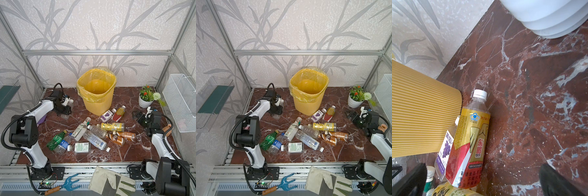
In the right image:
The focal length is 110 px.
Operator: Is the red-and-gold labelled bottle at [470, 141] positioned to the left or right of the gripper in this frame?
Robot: Left
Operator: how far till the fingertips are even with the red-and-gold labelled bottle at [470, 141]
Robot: 0.105 meters
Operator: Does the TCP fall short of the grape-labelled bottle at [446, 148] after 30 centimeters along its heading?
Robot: No
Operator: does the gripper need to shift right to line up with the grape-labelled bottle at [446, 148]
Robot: No
